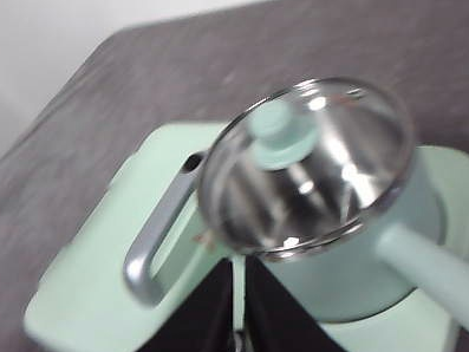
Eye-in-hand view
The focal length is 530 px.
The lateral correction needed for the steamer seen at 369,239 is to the right.
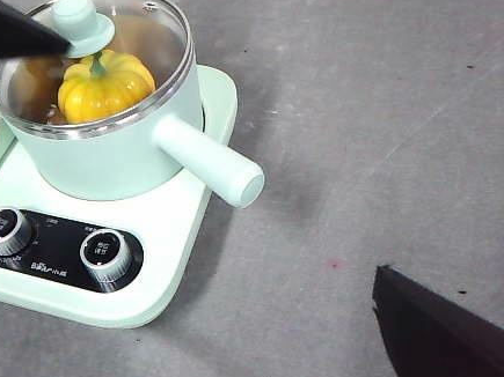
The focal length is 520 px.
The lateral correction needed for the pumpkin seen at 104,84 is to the left.
